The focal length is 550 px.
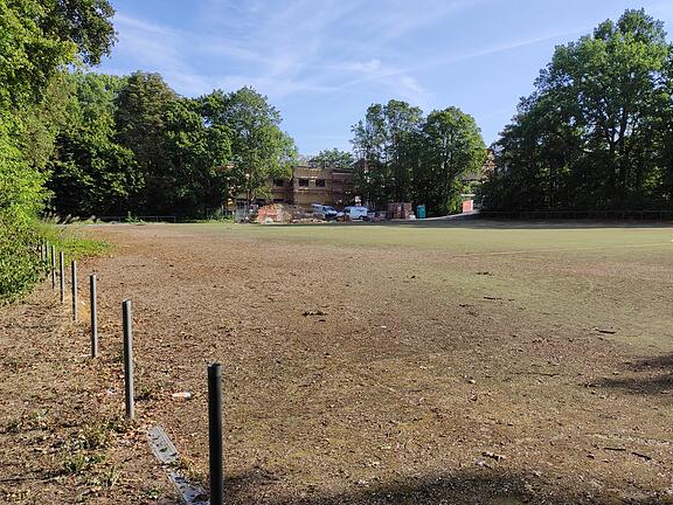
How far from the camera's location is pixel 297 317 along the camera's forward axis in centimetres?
893

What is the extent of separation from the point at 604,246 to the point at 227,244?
17900mm

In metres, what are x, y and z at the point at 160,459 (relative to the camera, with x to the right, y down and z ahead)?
(-1.20, 1.42, 3.75)

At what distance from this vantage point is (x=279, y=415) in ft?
15.2

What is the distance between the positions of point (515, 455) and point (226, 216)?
73928 mm

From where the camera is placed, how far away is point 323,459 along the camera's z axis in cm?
376

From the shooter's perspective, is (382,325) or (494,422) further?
(382,325)

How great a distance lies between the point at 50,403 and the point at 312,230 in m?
40.3

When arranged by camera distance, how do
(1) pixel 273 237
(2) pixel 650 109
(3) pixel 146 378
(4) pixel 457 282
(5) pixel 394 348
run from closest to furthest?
(3) pixel 146 378 → (5) pixel 394 348 → (4) pixel 457 282 → (1) pixel 273 237 → (2) pixel 650 109

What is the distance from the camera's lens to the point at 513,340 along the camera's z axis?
713 centimetres

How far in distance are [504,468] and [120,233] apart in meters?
40.8

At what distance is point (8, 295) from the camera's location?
31.8 ft

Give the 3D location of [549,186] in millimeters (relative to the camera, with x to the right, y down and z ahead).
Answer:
(26712, -8261, 68035)

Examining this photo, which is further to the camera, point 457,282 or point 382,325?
point 457,282

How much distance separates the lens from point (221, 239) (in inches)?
1314

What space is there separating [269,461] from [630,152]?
219ft

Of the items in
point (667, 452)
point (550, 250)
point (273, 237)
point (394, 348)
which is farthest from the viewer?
point (273, 237)

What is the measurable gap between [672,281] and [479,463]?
11.1 metres

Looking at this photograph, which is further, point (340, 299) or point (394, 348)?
point (340, 299)

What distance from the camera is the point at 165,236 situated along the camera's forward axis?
36.0 m

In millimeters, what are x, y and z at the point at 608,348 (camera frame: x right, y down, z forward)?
(3320, 1179, 6629)

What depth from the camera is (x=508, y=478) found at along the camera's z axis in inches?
136

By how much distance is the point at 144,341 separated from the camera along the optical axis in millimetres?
7327
